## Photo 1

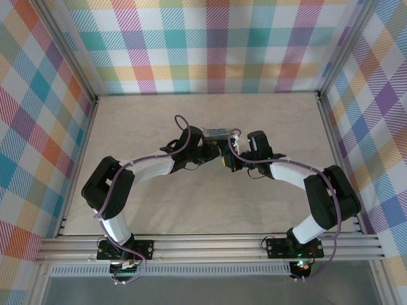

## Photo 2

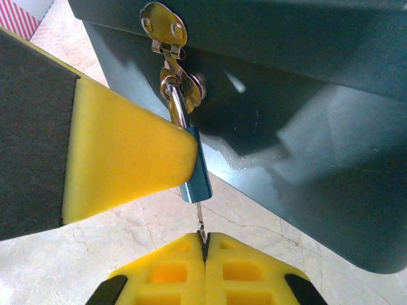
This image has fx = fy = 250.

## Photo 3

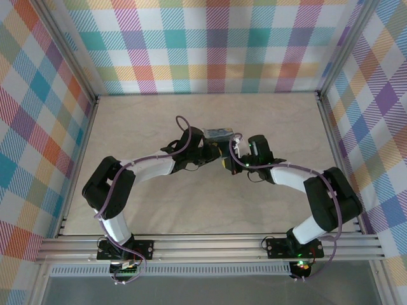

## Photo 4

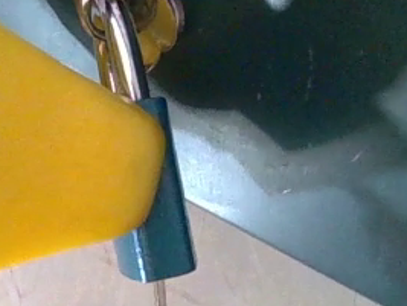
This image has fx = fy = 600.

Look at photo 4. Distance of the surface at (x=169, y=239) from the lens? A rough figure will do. It's roughly 9 centimeters from the lens.
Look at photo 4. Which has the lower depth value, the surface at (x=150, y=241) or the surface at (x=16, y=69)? The surface at (x=16, y=69) is closer to the camera.
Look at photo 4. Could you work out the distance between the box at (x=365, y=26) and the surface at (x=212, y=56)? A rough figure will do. Best guess: 3 centimeters.
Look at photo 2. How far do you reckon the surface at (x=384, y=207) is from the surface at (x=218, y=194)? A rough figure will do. My estimate is 13 centimeters.
